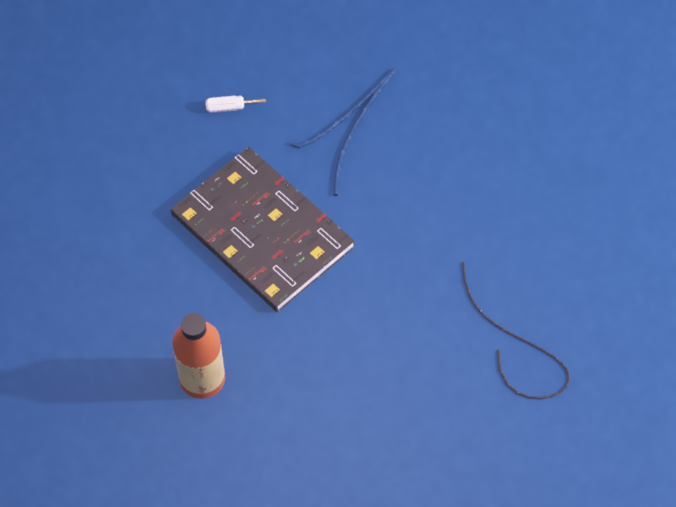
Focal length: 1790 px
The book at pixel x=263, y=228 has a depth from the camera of 2.35 m.
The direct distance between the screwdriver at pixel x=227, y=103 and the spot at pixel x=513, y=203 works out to 0.41 m.
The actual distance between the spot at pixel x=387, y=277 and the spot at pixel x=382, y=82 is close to 0.31 m.
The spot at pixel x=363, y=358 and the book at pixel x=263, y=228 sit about 0.23 m from each other.
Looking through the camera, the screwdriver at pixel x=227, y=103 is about 2.45 m away.
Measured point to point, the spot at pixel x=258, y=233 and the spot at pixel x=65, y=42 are 0.43 m apart.
